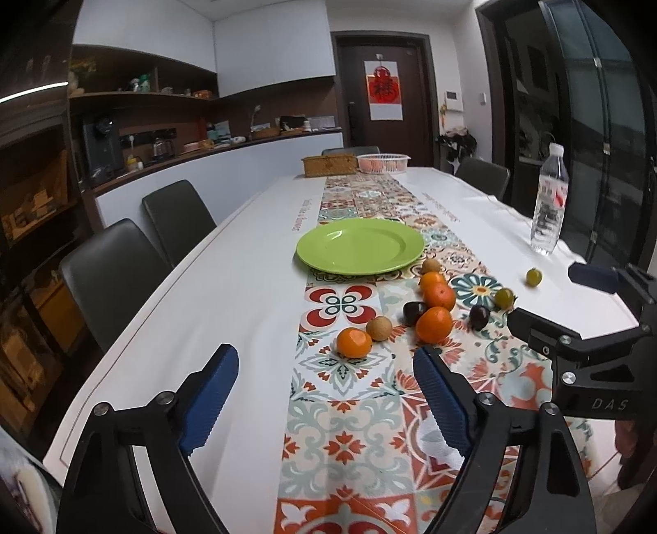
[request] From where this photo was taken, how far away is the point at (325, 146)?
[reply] 6.3 ft.
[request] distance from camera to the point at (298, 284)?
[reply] 1.2 ft.
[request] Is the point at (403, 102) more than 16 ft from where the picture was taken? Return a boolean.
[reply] False
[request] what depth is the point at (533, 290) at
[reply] 0.9 ft.
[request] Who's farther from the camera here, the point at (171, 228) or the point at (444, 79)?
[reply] The point at (444, 79).
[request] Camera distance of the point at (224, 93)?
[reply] 5.3 ft.
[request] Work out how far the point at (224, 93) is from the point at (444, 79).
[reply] 6.8 ft.
